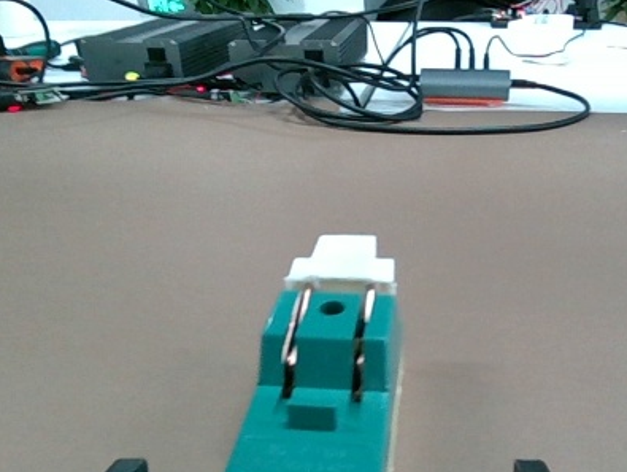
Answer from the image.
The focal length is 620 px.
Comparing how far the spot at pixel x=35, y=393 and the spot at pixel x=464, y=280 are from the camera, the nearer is the spot at pixel x=35, y=393.
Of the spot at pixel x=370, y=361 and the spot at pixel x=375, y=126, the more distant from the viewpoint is the spot at pixel x=375, y=126.
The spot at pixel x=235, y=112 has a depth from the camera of 24.5 inches.
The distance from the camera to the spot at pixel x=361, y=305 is 8.2 inches.
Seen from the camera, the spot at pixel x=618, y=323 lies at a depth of 10.4 inches.
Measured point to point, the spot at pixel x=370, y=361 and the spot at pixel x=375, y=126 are 15.1 inches apart.
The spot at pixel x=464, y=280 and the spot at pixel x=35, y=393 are 7.8 inches apart.
